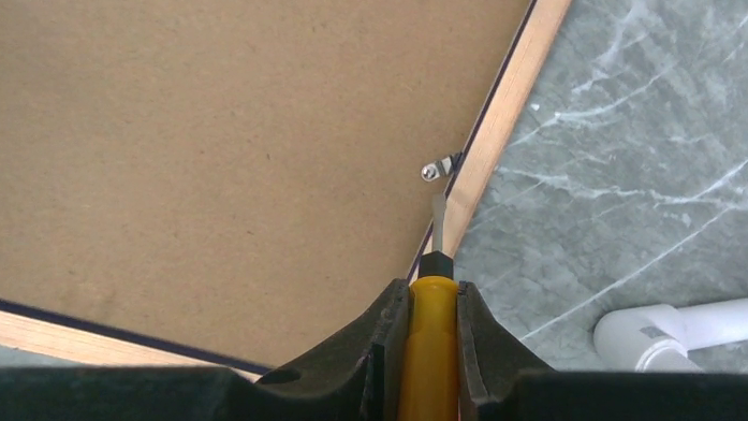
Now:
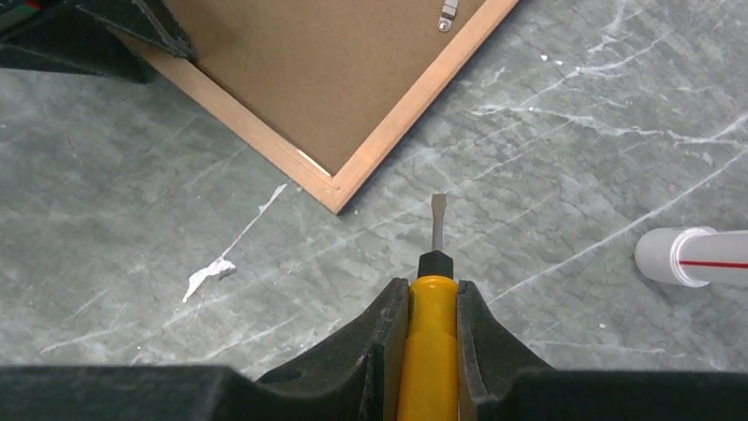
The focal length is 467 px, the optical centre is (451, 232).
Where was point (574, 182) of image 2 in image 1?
[538, 254]
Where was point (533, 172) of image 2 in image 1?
[492, 245]
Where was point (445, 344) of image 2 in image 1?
moved
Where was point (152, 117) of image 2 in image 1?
out of view
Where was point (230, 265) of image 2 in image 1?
hidden
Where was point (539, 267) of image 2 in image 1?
hidden
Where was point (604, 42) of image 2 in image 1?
[594, 79]
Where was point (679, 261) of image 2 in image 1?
hidden
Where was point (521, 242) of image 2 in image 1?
hidden
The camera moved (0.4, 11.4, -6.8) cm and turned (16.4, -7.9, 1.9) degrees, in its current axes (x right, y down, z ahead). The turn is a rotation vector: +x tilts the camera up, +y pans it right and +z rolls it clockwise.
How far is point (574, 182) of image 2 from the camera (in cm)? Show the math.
In image 1: (538, 254)
Lens distortion: small
Without the rotation = (538, 254) rotated by (-16.4, 7.9, -1.9) degrees = (618, 393)
Shift in y = 393 − 182 = 211 px
Pixels from centre = 393 − 232 = 161 px
Depth = (focal length × move down − pixels from centre × move ahead) ÷ shift = (467 × 11.4 − 161 × (-6.8)) ÷ 211 = (5323.8 − (-1094.8)) ÷ 211 = 6418.6 ÷ 211 = 30.4 cm
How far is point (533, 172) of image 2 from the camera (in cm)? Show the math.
In image 1: (492, 245)
Lens distortion: small
Without the rotation = (492, 245) rotated by (-16.4, 7.9, -1.9) degrees = (565, 383)
Shift in y = 383 − 172 = 211 px
Pixels from centre = 383 − 232 = 151 px
Depth = (focal length × move down − pixels from centre × move ahead) ÷ shift = (467 × 11.4 − 151 × (-6.8)) ÷ 211 = (5323.8 − (-1026.8)) ÷ 211 = 6350.6 ÷ 211 = 30.1 cm
